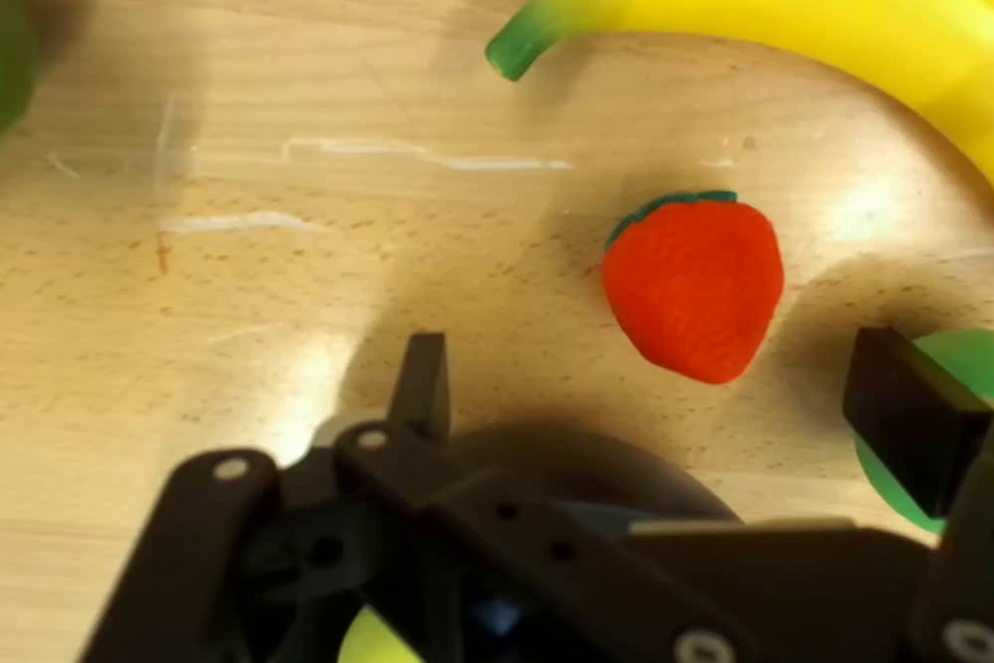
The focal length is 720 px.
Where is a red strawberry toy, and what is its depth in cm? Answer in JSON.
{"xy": [692, 267], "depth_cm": 17.0}
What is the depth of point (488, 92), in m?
0.188
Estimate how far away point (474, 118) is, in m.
0.191
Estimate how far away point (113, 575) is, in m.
0.264
